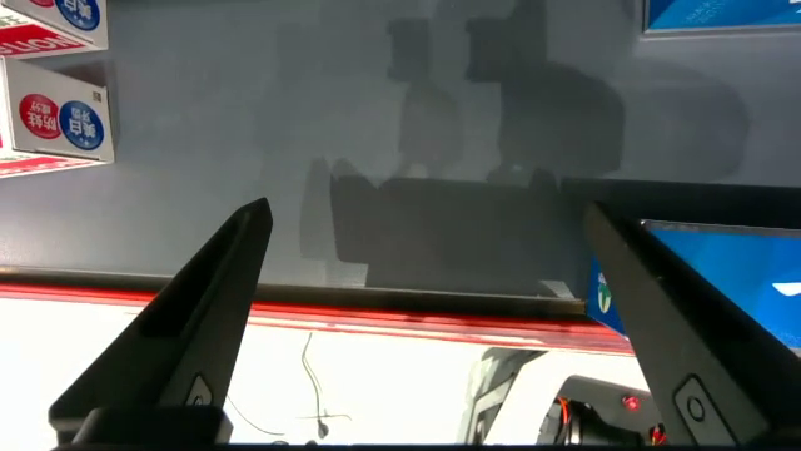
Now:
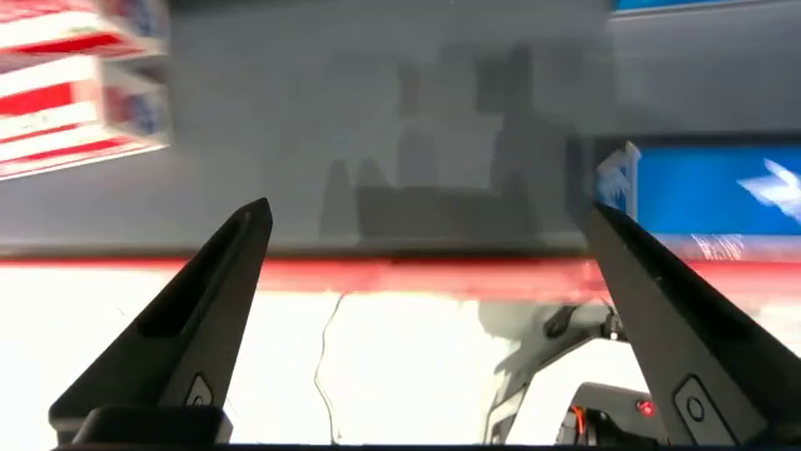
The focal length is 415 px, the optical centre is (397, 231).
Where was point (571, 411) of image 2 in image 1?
[556, 402]
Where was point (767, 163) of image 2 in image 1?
out of view
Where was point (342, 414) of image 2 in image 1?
[329, 393]
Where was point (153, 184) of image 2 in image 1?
[97, 205]
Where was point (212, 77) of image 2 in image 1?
[163, 81]
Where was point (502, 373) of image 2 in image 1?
[490, 360]
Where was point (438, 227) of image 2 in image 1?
[422, 273]
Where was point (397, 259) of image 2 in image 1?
[374, 306]
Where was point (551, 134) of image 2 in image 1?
[558, 174]
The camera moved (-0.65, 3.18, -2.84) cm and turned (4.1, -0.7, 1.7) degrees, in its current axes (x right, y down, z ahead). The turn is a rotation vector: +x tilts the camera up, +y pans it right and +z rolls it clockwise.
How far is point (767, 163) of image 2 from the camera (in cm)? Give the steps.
Match in image 1: out of view, so can't triangulate
Depth by eye ≈ 13.5 cm
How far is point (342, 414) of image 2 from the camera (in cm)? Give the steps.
Match in image 1: (329, 393)
Lens distortion: small
With the camera's turn undone = (329, 393) rotated by (-4.1, 0.7, -1.7) degrees = (338, 430)
Disparity in y = 430 − 414 = 16 px
Pixels from centre = 430 − 231 = 199 px
Depth = (focal length × move down − pixels from centre × move ahead) ÷ disparity = (415 × 3.18 − 199 × (-2.84)) ÷ 16 = (1319.7 − (-565.16)) ÷ 16 = 1884.86 ÷ 16 = 117.8 cm
